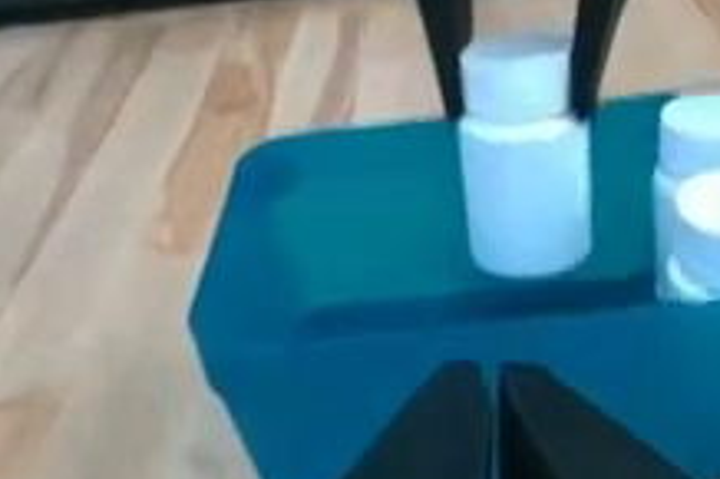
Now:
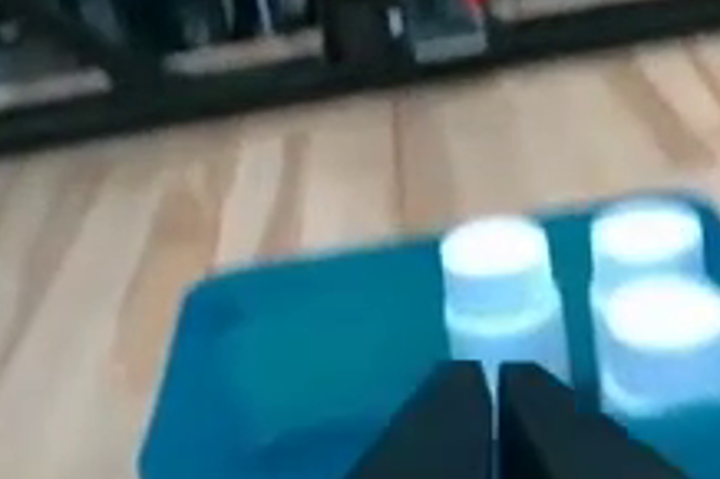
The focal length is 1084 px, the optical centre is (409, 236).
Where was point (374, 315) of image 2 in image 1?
[430, 188]
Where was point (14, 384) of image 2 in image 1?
[62, 241]
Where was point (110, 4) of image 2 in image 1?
out of view
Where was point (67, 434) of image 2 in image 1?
[114, 291]
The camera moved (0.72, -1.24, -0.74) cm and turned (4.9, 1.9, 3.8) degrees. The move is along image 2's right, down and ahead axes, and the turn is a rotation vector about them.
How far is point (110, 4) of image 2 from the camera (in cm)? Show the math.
Match in image 1: out of view, so can't triangulate
Estimated depth ≈ 187.6 cm
